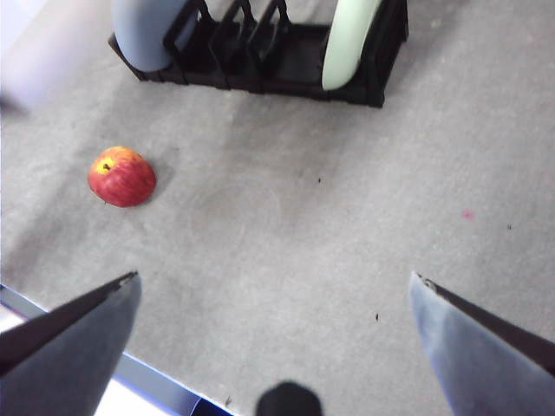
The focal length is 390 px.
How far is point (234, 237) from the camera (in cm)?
44.9
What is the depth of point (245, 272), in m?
0.426
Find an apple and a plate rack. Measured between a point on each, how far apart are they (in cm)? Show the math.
Apple: pixel (122, 176), depth ≈ 46.8 cm
Plate rack: pixel (270, 52), depth ≈ 53.4 cm
Gap across the image ≈ 24.6 cm
Depth gap = 53.4 - 46.8 = 6.6 cm
Total distance = √(gap across the image² + depth gap²) = √(24.6² + 6.6²) = 25.5 cm
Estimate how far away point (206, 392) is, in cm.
38.3
